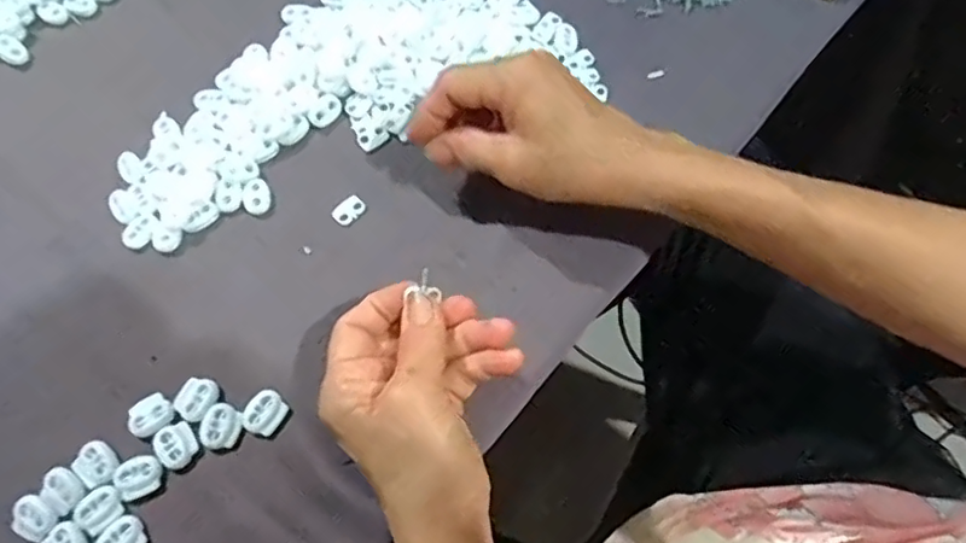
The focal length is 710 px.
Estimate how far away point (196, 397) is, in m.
0.359
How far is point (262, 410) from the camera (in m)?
0.356
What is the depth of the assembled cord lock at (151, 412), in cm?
35.5
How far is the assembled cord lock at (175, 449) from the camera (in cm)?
35.1
